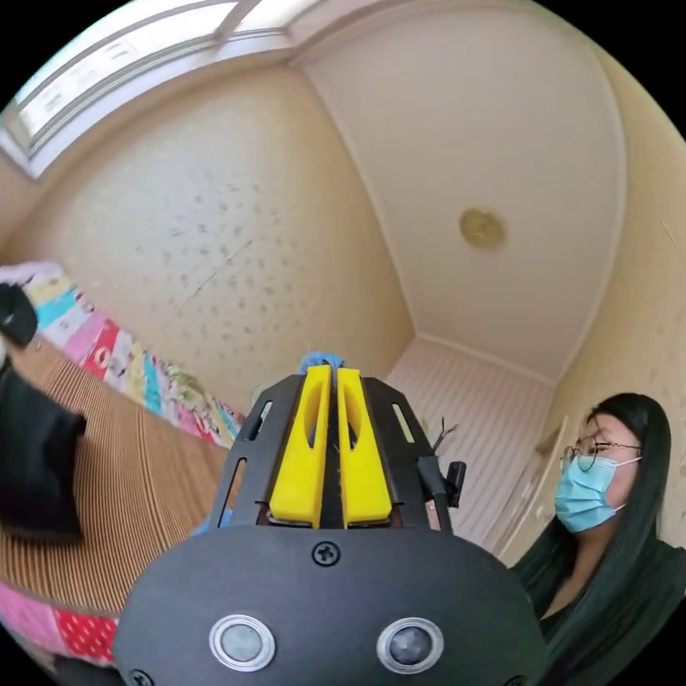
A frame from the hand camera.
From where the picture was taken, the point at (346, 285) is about 2.4 metres away.
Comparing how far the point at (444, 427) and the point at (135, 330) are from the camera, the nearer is the point at (135, 330).
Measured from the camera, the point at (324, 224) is 2.0 metres away.
